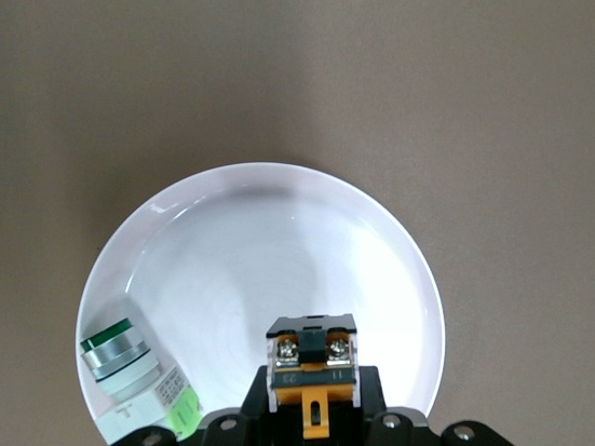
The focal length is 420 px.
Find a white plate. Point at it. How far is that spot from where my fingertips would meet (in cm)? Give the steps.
Where the fingertips would meet: pixel (318, 388), depth ≈ 16.4 cm
White plate: pixel (243, 245), depth ≈ 22.3 cm
Forward = object depth - fingertip depth = 22.3 - 16.4 = 5.9 cm
Right of the fingertips ≈ -4.4 cm
Down from the fingertips ≈ -5.5 cm
Distance = √(forward² + right² + down²) = √(5.9² + (-4.4)² + (-5.5)²) = 9.2 cm
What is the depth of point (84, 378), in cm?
20.2
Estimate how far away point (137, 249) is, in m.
0.215
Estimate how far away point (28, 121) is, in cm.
21.3
